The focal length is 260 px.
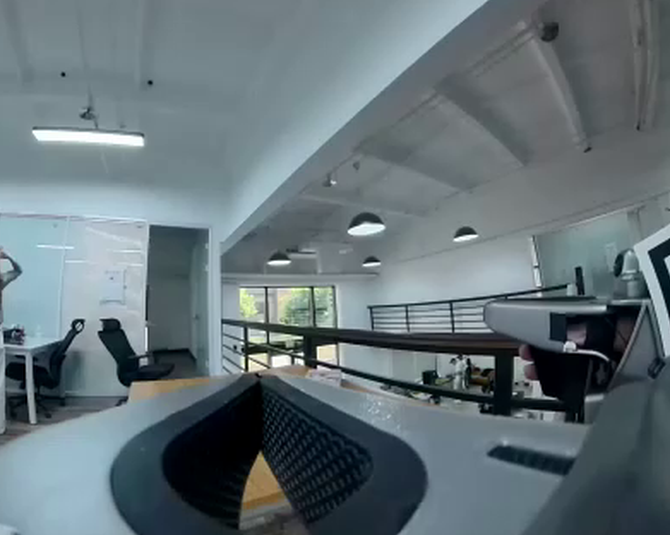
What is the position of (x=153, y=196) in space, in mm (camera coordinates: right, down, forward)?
(-2512, -1015, 2940)

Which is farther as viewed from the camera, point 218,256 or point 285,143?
point 218,256

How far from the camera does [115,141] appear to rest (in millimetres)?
1770

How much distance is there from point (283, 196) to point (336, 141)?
863 millimetres

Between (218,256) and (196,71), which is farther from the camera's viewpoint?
(218,256)

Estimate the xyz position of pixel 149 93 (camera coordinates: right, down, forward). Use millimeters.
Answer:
(-2079, -2121, 2148)

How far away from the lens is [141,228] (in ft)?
9.24

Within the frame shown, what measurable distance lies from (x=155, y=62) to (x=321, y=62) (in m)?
1.93

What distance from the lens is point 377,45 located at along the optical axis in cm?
116.5

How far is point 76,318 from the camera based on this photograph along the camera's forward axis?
2137 millimetres

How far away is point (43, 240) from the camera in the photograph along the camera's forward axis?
191.8 centimetres

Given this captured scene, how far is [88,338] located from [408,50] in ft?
13.44

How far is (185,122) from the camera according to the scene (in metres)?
2.78

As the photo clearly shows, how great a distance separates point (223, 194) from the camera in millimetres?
3585

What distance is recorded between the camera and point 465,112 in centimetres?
347.4

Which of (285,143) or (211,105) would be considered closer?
(285,143)

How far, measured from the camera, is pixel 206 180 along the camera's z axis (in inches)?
135.65

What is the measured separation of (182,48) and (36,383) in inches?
154.66

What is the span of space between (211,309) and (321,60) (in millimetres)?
3178

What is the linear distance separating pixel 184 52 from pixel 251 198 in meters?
1.78

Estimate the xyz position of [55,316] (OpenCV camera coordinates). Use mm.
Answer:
(-3319, 692, 1954)
